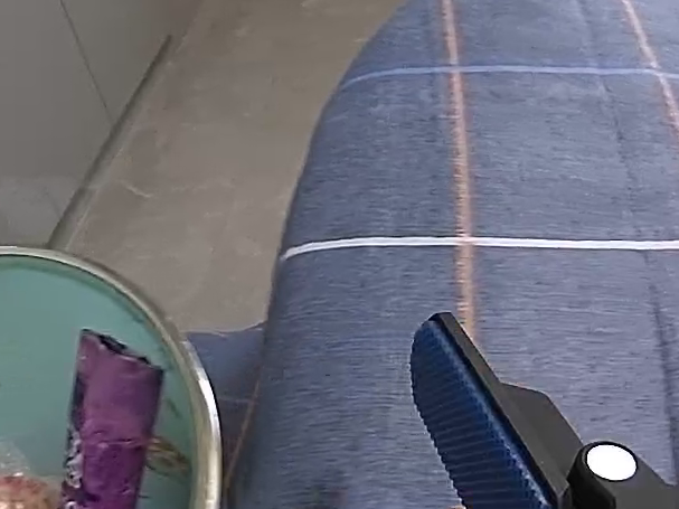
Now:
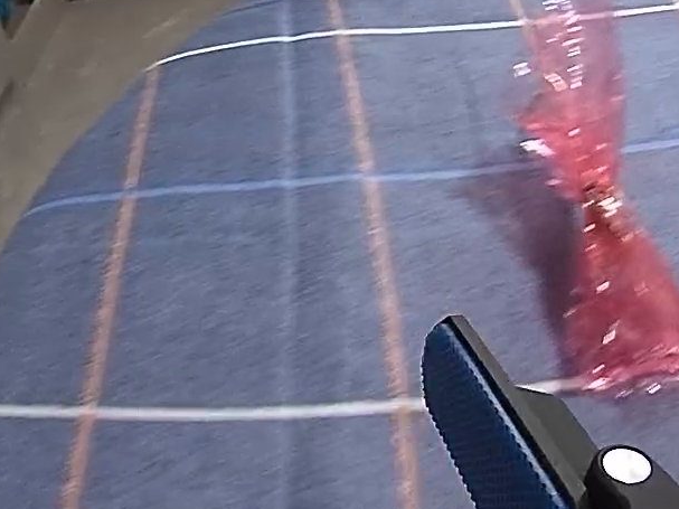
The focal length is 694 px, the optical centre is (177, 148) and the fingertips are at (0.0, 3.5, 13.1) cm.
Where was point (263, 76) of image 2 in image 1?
out of view
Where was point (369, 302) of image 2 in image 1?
out of view
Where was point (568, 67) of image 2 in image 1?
out of view
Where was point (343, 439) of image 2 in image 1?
out of view
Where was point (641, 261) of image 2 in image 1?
out of view
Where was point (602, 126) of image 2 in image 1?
out of view
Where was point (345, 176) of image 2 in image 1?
[639, 70]
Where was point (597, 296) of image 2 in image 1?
out of view
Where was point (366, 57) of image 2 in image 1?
out of view
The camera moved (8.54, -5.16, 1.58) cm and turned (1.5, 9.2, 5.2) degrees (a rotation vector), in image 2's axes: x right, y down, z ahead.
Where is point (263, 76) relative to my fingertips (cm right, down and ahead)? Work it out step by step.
Match in image 1: out of view, so can't triangulate
Depth ≈ 30.8 cm
Right of the camera = (x − centre x) × depth / focal length = (263 − 177) × 30.8 / 694 = 3.8 cm
Down from the camera = (y − centre y) × depth / focal length = (76 − 148) × 30.8 / 694 = -3.2 cm
From the fingertips = (right, down, depth) − fingertips = (3.8, -3.2, 30.8) − (0.0, 3.5, 13.1) = (3.8, -6.7, 17.7) cm
Is that point where the fingertips would close? no
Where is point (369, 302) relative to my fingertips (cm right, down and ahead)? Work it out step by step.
Match in image 1: out of view, so can't triangulate
Depth ≈ 20.9 cm
Right of the camera ≈ 6.0 cm
Down from the camera ≈ 4.9 cm
From the fingertips = (right, down, depth) − fingertips = (6.0, 4.9, 20.9) − (0.0, 3.5, 13.1) = (6.0, 1.4, 7.8) cm
Is that point where the fingertips would close? no
